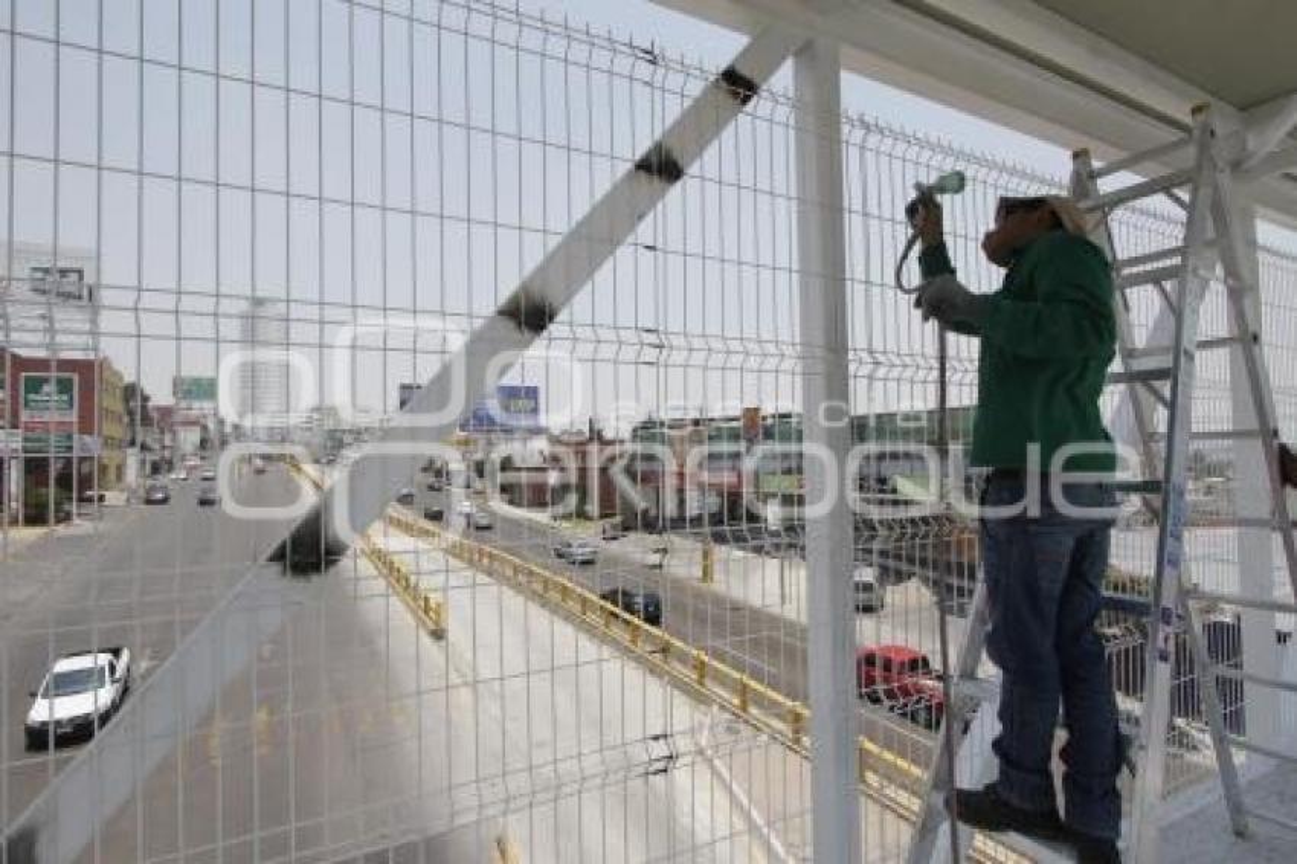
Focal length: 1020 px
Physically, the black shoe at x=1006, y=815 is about 0.27 m in length.
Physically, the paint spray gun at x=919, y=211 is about 0.33 m in length.
